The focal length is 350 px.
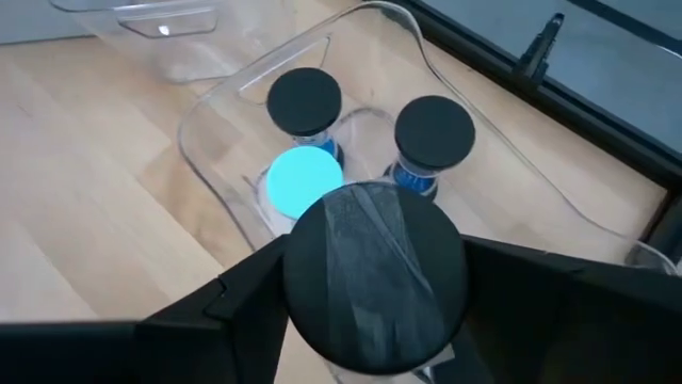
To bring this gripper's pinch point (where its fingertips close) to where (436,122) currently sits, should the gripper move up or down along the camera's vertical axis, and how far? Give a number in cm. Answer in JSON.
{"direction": "up", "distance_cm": 5.9}

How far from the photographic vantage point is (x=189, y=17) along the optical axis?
249mm

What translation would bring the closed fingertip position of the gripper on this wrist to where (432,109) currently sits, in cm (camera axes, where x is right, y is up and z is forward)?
(4.5, 6.7, 9.7)

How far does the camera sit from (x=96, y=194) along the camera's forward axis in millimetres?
307

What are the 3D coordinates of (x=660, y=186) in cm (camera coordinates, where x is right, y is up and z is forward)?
(26.9, 0.4, 28.9)

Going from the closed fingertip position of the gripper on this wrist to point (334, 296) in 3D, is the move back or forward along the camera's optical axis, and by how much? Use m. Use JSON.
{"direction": "back", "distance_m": 0.026}

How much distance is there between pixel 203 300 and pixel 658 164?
354mm

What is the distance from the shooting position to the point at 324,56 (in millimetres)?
346

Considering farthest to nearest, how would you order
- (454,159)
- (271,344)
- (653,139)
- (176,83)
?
(176,83) > (653,139) > (454,159) > (271,344)

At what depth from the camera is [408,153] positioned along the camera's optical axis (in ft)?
0.651

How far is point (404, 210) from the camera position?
0.091 m

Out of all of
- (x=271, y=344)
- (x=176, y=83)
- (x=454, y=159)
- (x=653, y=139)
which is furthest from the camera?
(x=176, y=83)

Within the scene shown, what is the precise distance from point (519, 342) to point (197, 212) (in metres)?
0.277

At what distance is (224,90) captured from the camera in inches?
13.26

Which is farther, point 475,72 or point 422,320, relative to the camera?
point 475,72

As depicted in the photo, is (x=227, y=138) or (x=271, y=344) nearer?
(x=271, y=344)

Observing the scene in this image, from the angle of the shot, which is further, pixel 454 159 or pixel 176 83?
pixel 176 83

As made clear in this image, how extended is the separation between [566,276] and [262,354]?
0.061 m

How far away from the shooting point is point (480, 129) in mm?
313

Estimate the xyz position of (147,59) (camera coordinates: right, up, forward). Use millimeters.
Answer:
(-196, 135, 354)

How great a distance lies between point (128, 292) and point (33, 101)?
0.737ft

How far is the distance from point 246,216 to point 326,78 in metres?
0.140

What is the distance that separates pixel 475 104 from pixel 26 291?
0.418 metres

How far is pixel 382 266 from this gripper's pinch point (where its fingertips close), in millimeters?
24

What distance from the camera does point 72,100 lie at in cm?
34.0

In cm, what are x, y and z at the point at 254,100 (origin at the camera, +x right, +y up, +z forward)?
(-8.1, 8.6, 33.2)

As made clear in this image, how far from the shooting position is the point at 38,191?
0.310 metres
